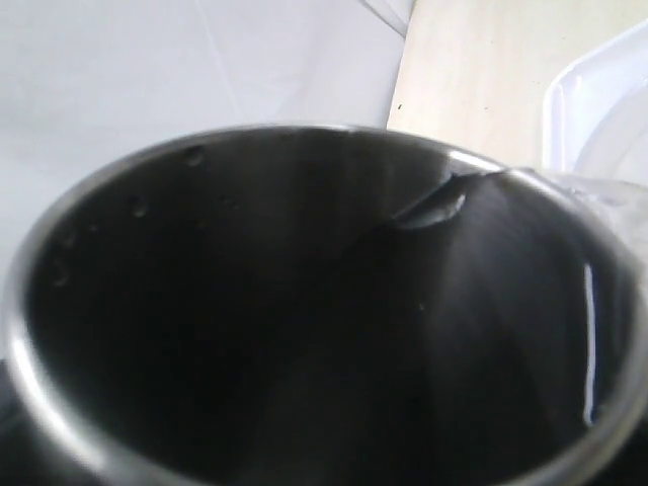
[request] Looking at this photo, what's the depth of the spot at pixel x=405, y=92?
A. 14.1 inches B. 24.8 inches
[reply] B.
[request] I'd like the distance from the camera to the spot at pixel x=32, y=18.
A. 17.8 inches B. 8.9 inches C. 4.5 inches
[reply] A.
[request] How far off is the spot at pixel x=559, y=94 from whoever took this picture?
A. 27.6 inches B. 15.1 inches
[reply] B.
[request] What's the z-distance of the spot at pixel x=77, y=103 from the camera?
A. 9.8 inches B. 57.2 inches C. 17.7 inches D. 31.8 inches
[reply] C.
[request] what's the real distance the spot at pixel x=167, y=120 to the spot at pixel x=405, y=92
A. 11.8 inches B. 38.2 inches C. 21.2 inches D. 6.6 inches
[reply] A.
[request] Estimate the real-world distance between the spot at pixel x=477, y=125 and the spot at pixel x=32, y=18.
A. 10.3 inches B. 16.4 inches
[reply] B.
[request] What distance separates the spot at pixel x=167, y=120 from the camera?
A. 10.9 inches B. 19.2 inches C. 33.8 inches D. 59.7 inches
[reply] B.
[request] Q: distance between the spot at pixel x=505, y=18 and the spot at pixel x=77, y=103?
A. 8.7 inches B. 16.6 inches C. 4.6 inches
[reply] B.
